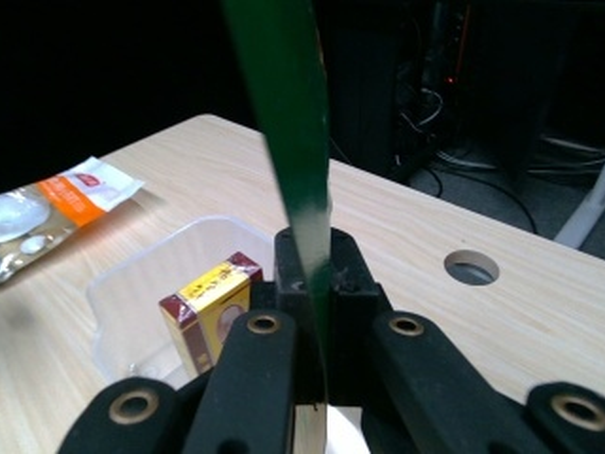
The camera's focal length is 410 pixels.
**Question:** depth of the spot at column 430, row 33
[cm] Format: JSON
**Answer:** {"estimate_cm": 169.2}

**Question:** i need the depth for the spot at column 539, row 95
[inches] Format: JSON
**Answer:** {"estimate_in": 52.1}

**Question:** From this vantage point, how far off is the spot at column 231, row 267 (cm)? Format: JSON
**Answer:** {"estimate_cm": 24.3}

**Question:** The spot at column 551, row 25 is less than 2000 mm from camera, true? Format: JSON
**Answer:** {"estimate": true}

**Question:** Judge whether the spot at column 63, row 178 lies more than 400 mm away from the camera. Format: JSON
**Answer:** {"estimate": true}

